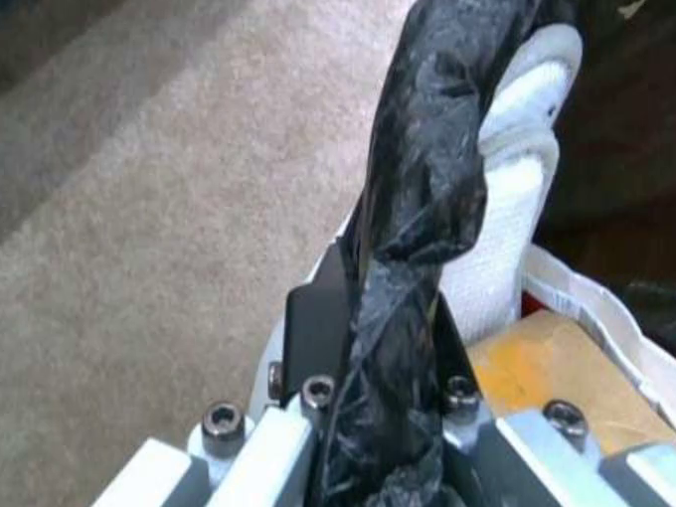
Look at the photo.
What's the distance from my viewpoint to the white tissue located at (x=524, y=180) (cm)? Just the number.
16.1
What distance separates point (x=40, y=69) from the camera (cm)? Just the number.
57.8
What's the straight distance from the white tissue located at (x=524, y=180) over to point (x=136, y=15) (cm)? Just the number.
65.1
With point (x=18, y=272) as zero, what's the depth of point (x=370, y=74) (cm)? Just the number.
28.6
